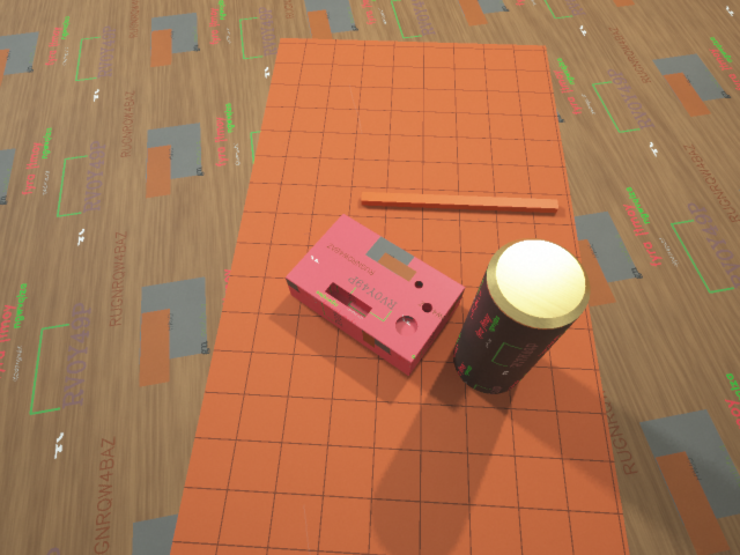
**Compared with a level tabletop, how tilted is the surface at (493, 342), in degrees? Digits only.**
90

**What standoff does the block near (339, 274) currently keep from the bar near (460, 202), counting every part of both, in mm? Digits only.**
33

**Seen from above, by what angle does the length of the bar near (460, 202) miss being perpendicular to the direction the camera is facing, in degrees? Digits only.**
3

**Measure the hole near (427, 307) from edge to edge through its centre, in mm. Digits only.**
8

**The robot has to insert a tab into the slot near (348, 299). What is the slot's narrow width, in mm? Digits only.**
10

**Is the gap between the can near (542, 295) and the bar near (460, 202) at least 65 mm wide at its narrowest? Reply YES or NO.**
YES

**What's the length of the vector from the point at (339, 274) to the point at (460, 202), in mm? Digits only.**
134

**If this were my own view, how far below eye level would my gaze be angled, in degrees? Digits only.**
62

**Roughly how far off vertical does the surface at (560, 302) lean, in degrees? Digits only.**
90

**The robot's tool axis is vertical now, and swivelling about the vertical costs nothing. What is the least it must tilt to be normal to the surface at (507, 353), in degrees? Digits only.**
90

